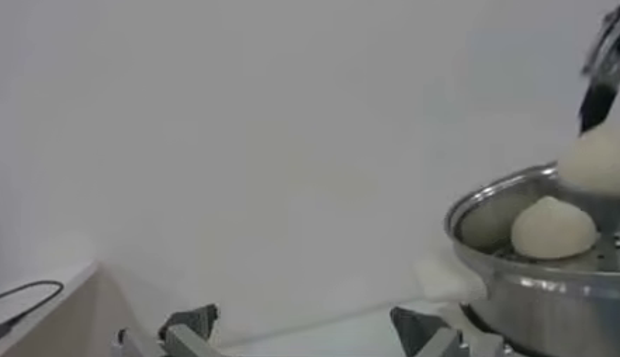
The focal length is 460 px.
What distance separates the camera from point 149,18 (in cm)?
66.9

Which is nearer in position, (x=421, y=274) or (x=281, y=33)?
(x=421, y=274)

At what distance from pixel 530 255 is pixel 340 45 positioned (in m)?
0.377

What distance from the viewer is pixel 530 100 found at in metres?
0.677

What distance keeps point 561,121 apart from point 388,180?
258 millimetres

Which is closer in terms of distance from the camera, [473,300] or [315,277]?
[473,300]

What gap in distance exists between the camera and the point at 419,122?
686mm

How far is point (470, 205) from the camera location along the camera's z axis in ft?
1.552

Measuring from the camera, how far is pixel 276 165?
2.302ft

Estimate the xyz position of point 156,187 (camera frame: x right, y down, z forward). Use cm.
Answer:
(-24.0, 1.4, 71.2)

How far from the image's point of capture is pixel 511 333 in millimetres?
347

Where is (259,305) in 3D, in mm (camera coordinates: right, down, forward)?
(-83, 207, 742)

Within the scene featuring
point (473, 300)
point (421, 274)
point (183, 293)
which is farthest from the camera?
point (183, 293)

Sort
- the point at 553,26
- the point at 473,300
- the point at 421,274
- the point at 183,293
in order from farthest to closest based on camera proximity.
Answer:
the point at 183,293
the point at 553,26
the point at 421,274
the point at 473,300

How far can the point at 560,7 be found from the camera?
0.653 metres

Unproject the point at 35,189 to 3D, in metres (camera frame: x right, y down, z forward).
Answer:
(-0.437, 0.017, 0.715)

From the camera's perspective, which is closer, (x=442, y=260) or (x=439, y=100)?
(x=442, y=260)

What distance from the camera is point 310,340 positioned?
27.69 inches

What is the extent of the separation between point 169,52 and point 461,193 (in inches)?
18.92

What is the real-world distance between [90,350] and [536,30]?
861 mm

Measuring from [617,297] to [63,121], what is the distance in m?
0.718

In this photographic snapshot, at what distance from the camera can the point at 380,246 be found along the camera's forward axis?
0.720m

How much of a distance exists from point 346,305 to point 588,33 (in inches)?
20.61
